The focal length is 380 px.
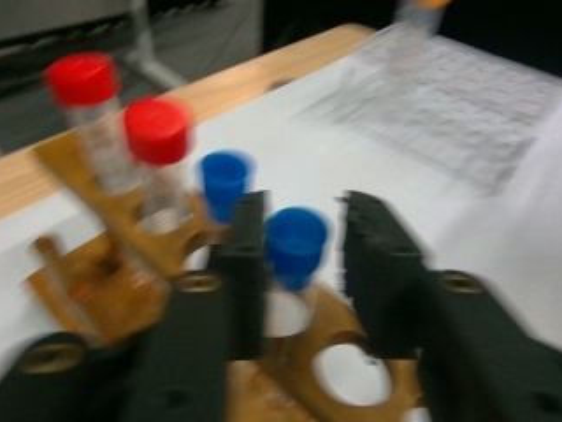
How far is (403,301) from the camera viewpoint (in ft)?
0.237

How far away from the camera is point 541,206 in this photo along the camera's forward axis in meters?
0.306

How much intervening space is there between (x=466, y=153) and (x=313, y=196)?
0.493 ft

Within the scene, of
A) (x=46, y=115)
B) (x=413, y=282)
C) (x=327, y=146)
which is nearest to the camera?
(x=413, y=282)

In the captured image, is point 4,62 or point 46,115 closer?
point 46,115

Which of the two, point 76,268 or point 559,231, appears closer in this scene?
point 76,268

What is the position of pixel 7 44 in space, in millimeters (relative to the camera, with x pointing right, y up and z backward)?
(-1240, 754, -1685)

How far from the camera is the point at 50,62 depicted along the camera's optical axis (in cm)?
169.3

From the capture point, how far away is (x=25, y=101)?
4.813 feet

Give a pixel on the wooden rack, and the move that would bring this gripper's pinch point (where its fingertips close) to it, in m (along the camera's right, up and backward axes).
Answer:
(116, 264), offset (-0.100, -0.023, -0.099)

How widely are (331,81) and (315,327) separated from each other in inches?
14.23

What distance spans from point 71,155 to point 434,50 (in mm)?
306

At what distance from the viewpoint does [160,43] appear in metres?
1.942

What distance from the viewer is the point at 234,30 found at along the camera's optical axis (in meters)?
2.138

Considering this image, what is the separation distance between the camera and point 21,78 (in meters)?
1.577

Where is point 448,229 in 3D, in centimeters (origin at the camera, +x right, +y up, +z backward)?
(12.1, -1.3, -27.9)

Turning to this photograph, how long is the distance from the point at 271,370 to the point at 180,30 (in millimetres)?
2281

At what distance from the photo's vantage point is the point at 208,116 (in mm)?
394

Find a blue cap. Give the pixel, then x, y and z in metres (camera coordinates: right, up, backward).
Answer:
(295,245), at (0.003, -0.008, -0.089)
